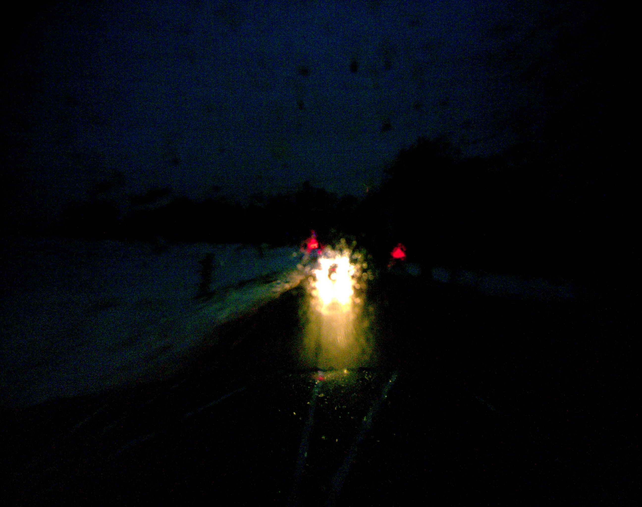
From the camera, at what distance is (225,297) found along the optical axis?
7.63m

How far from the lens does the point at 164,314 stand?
587 centimetres

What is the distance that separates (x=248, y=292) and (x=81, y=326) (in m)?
4.70

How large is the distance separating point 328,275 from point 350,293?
8.94 metres

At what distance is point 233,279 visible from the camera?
1278 centimetres

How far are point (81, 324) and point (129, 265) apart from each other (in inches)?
554

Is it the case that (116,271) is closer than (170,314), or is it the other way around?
(170,314)

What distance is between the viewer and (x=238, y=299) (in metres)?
7.65

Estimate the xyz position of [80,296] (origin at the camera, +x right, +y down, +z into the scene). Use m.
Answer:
(-7.46, 1.26, 6.95)

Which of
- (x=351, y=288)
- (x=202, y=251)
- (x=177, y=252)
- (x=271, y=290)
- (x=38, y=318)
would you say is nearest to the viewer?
(x=38, y=318)

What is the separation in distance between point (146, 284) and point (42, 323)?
565cm

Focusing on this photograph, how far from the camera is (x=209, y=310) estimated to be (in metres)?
6.28

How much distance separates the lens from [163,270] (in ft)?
48.0

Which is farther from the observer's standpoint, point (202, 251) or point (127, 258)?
point (202, 251)

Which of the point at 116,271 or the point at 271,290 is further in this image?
the point at 116,271

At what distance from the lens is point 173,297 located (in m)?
7.70

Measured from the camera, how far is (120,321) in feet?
17.2

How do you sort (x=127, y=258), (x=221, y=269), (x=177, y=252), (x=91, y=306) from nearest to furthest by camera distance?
1. (x=91, y=306)
2. (x=221, y=269)
3. (x=127, y=258)
4. (x=177, y=252)

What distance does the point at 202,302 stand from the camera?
22.8 ft

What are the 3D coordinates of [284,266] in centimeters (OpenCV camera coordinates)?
(-378, 111, 2280)

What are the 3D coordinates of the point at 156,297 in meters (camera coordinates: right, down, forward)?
(-5.54, 1.40, 7.56)

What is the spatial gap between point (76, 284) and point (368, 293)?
11.9 m

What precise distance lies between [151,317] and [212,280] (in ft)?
21.6
